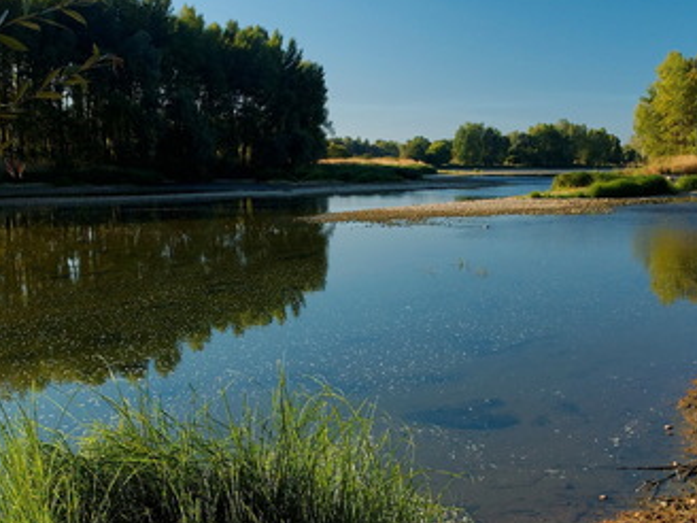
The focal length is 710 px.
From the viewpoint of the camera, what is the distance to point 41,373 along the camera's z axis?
917cm

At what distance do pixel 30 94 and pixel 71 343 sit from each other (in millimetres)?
9039

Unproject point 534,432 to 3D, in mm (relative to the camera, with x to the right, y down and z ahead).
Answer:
(1838, 1682, 6800)

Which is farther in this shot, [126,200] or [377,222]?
[126,200]

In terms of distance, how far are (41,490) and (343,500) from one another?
1266 millimetres

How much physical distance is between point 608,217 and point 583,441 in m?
28.0

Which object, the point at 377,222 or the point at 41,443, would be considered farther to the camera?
the point at 377,222

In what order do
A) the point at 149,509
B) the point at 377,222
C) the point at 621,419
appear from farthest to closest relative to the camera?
the point at 377,222 → the point at 621,419 → the point at 149,509

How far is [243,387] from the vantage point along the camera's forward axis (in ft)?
27.2

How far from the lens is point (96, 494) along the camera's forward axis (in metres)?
3.24

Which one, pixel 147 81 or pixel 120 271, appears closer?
pixel 120 271

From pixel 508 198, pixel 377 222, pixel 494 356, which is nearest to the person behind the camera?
pixel 494 356

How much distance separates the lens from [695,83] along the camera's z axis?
63702mm

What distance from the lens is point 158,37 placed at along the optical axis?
58.2 meters

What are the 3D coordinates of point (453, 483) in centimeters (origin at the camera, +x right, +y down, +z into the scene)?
(89, 185, 581)

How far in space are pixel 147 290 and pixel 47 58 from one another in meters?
36.1

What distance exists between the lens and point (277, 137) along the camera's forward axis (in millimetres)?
67543

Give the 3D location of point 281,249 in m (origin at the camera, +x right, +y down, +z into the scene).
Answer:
(-1.99, -0.35, 21.97)

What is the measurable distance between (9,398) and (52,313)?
5.43 metres

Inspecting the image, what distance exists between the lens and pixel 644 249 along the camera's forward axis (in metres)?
20.5

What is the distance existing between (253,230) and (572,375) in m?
20.6

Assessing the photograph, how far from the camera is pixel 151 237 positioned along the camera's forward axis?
2532 cm

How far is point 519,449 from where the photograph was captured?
6422 mm
